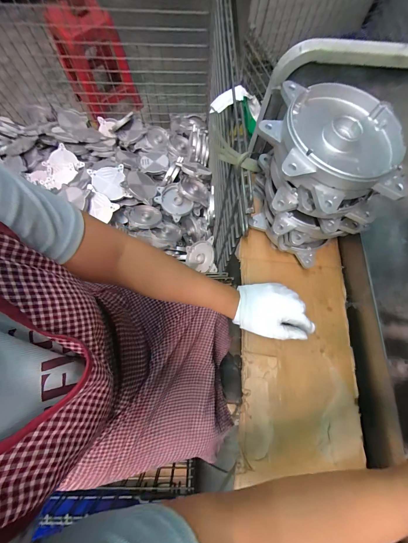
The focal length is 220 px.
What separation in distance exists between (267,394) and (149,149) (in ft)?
3.959

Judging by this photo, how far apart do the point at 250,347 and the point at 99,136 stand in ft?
4.224

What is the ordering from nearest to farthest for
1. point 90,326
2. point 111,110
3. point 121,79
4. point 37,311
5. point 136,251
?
point 37,311, point 90,326, point 136,251, point 121,79, point 111,110

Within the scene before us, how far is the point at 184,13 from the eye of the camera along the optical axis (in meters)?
0.820

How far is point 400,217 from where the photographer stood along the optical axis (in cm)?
41.9

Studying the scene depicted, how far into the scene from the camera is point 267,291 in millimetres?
376

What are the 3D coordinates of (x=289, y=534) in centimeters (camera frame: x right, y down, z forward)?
(8.0, 24.9, 21.2)

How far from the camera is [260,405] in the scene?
1.206ft

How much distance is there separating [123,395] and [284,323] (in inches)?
12.68

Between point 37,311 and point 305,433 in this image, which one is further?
point 305,433

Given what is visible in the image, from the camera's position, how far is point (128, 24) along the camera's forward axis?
85.2cm

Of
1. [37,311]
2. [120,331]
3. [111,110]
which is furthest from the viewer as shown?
[111,110]

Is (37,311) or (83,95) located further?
(83,95)

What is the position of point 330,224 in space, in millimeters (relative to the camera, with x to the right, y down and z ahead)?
(186, -69, 329)

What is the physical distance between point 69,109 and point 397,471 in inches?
63.93

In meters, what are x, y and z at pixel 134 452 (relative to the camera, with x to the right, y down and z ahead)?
(-0.139, 0.360, 0.446)

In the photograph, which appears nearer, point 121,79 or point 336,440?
point 336,440

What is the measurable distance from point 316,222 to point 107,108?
126.7 cm

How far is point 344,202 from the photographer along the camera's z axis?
31.3cm

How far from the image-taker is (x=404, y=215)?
42.0 centimetres

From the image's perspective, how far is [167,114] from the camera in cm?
116.0

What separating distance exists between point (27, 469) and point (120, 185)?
35.23 inches

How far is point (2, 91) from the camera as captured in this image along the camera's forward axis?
1.055 metres
